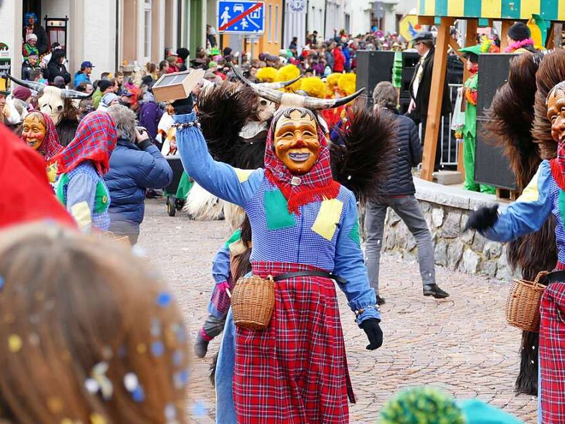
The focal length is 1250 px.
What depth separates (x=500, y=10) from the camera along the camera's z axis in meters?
13.6

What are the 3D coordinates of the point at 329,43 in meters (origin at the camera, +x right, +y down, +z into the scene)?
(1.54, -5.58, 41.65)

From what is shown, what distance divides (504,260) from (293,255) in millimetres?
6374

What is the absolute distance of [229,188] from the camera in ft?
17.8

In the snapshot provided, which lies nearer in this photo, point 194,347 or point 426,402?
point 426,402

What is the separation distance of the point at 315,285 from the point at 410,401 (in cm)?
315

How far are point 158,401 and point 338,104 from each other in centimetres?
471

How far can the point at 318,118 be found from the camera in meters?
6.03

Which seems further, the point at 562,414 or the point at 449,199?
the point at 449,199

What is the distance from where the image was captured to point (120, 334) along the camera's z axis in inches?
59.2

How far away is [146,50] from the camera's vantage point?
34561mm

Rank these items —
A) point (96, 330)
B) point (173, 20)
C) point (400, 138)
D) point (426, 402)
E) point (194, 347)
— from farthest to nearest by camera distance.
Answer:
point (173, 20) > point (400, 138) > point (194, 347) > point (426, 402) > point (96, 330)

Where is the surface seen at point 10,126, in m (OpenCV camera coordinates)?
(-2.19, -0.69, 10.10)

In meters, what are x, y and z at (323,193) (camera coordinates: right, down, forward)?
(0.18, -0.08, 5.48)

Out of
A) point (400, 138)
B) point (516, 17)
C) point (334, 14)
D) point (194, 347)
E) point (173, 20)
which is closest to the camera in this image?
point (194, 347)

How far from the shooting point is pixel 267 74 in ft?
37.2

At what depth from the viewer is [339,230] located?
5.50 metres

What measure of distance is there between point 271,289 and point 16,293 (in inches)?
150

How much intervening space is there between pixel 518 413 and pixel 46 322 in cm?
579

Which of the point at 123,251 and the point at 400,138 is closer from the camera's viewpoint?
the point at 123,251

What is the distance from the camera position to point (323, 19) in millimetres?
70907

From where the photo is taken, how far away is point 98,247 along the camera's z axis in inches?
61.2

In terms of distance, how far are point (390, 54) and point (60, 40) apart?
12559 mm
